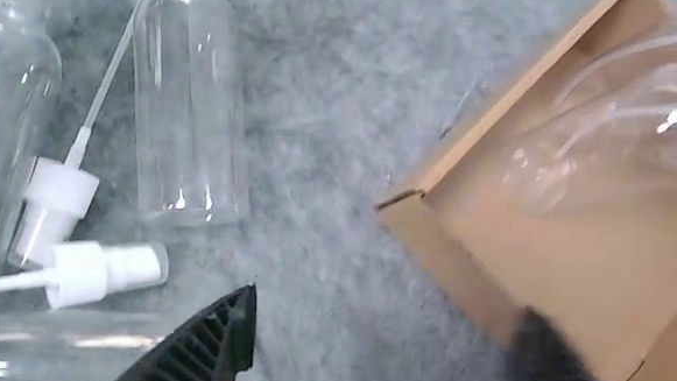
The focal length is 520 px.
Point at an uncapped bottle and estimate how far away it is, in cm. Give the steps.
Location: (189, 117)
Endpoints: (134, 91), (241, 85)
Size in pixels = √((241 − 134)² + (91 − 85)²) = 107 px
True size ≈ 4.7 cm
Distance = focal length × true size / size in pixels = 520 × 4.7 / 107 = 22.8 cm
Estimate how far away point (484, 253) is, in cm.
25.5
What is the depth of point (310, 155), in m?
0.245
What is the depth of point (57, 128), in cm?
22.0
